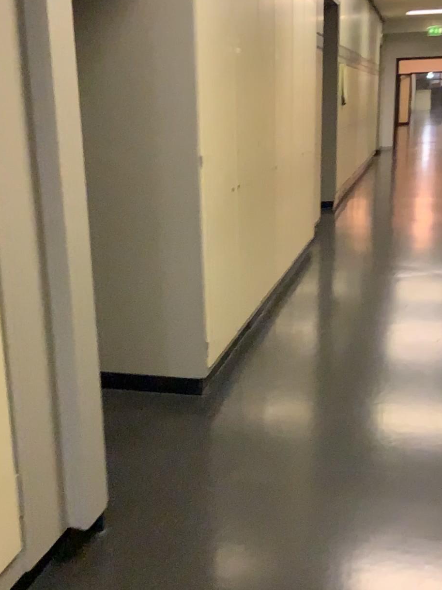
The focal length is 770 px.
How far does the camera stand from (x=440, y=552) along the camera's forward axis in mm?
2435

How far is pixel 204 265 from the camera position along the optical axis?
372 cm

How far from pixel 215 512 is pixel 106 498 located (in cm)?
41

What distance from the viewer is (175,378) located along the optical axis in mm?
3743

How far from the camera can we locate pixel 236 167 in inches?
167

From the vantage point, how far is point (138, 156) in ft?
11.5

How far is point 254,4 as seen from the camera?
4567 millimetres

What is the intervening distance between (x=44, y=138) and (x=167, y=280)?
5.13 ft

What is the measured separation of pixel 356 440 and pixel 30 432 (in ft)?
5.06

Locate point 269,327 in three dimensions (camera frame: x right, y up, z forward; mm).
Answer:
(302, -201, 4801)

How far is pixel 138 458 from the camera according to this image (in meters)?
3.12

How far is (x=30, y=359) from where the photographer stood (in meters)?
2.19

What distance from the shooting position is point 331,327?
4766 millimetres

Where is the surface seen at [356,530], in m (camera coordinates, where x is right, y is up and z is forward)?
(0.45, -0.79, 2.57)

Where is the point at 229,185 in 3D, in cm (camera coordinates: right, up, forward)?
(5, 58, 409)

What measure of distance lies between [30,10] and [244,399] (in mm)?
2178
